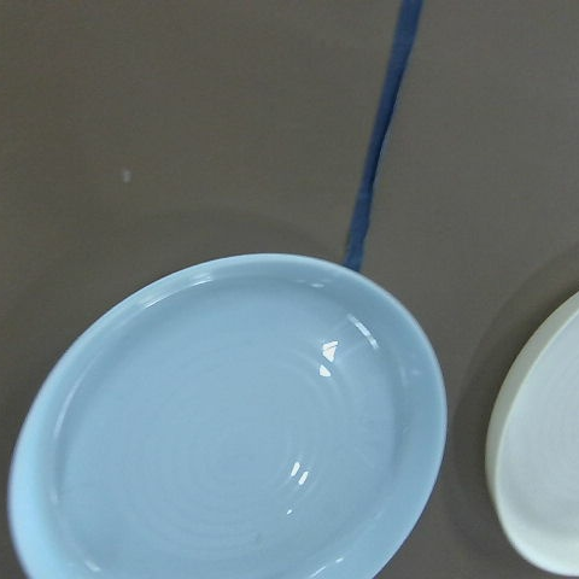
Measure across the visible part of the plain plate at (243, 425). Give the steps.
True size ≈ 18.5 cm
Opposite edges: (28, 416), (445, 416)
Apparent size = 445 − 28 = 417 px
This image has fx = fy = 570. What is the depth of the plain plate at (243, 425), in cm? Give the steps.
Depth = focal length × true size ÷ apparent size = 570 × 18.5 ÷ 417 = 25.3 cm
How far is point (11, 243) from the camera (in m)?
0.21
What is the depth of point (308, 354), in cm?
25.2
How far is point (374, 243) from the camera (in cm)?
25.4
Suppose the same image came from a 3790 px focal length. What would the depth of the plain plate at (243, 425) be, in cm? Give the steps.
Depth = focal length × true size ÷ apparent size = 3790 × 18.5 ÷ 417 = 168.1 cm
